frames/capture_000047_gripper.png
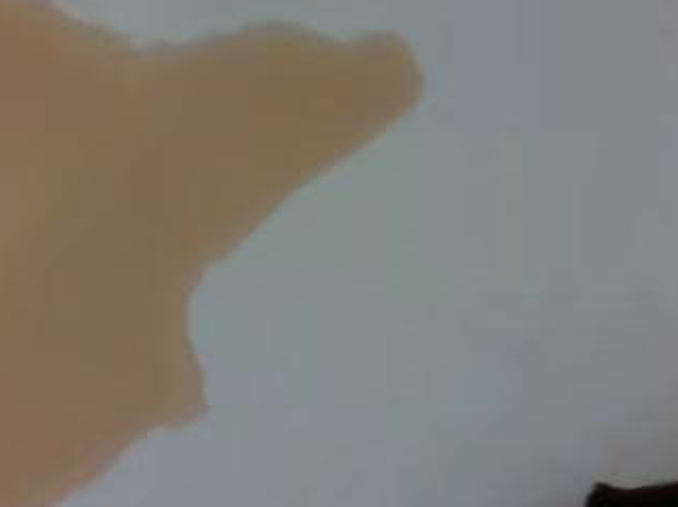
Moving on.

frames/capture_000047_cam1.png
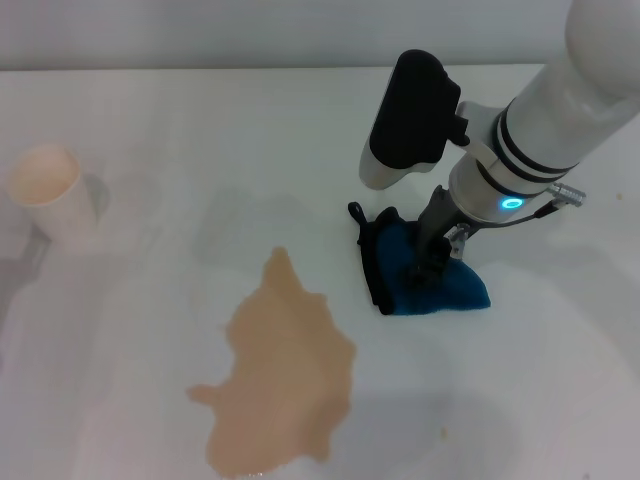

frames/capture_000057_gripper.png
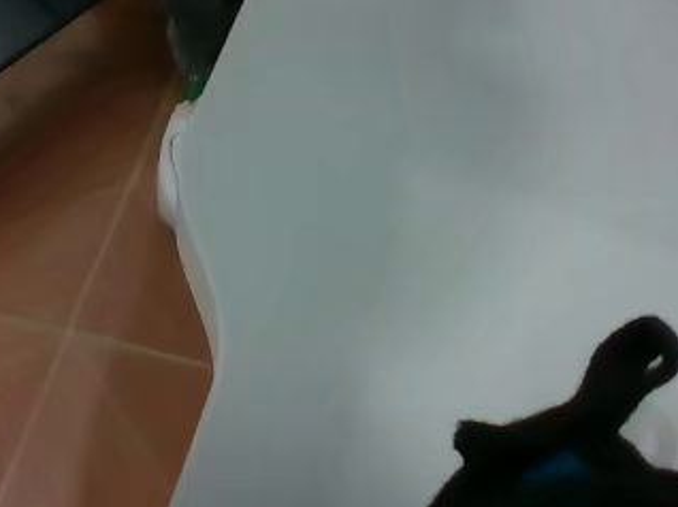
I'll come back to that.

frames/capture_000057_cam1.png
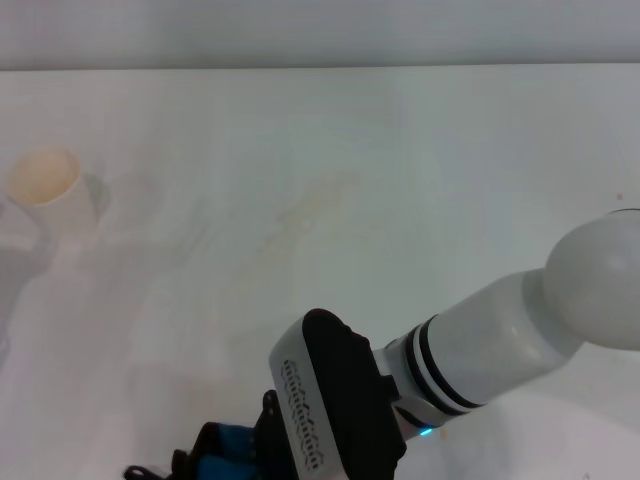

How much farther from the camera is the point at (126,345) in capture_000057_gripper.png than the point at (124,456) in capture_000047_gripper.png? 0.932m
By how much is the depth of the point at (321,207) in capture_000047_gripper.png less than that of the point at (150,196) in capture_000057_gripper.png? 1.037m
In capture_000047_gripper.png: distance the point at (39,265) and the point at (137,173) 0.022m
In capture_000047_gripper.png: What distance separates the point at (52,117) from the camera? 0.210m
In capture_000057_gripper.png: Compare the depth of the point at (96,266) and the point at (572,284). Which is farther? the point at (96,266)
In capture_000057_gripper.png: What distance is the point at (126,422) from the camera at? 1.081m
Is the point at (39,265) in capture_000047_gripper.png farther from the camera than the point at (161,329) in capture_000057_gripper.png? nope
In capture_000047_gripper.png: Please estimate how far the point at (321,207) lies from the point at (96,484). 0.057m
